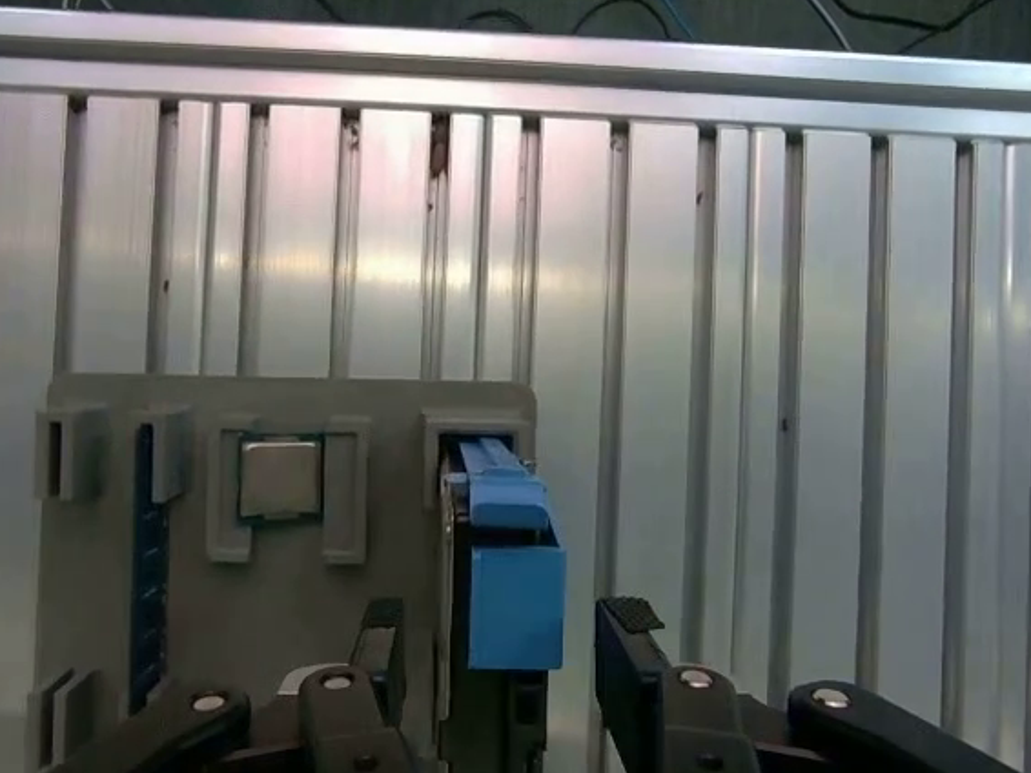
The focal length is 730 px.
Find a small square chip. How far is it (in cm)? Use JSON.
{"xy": [281, 476], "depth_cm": 29.6}
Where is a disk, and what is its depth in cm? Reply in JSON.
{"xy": [507, 586], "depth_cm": 15.6}
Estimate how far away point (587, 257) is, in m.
0.321
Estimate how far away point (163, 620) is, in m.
0.300
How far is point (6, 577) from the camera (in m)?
0.308
